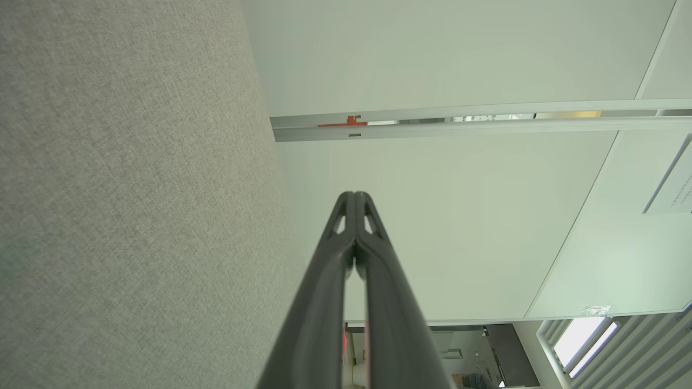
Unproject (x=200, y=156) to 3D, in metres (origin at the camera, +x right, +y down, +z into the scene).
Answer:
(-0.129, -0.025, 0.230)

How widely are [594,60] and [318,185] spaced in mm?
795

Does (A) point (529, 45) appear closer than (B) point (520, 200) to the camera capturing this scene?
Yes

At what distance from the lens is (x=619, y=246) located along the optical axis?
92.7 cm

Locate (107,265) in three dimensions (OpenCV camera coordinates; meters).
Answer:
(-0.139, 0.047, 0.145)

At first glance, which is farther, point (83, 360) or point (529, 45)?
point (529, 45)

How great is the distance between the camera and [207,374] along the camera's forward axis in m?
0.229

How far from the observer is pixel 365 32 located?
2.019 feet

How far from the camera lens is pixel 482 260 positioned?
3.286 feet

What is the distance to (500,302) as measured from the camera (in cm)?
111.9

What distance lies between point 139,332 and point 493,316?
1372mm

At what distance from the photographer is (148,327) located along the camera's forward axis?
171 mm

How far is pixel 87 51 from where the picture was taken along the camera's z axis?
135 millimetres

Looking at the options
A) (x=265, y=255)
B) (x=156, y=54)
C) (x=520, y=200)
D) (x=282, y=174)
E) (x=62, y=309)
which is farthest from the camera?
(x=520, y=200)

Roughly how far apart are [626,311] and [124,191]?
1786mm

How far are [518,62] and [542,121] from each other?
0.600ft

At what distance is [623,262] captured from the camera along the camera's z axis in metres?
0.965

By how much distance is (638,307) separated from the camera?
3.662 ft

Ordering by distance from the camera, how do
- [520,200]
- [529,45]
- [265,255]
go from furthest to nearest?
1. [520,200]
2. [529,45]
3. [265,255]

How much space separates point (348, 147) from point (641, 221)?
1.053 m

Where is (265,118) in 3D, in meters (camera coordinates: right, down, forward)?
(-0.121, -0.098, 0.388)

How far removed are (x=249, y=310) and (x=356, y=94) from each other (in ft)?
1.862

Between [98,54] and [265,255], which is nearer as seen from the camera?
[98,54]
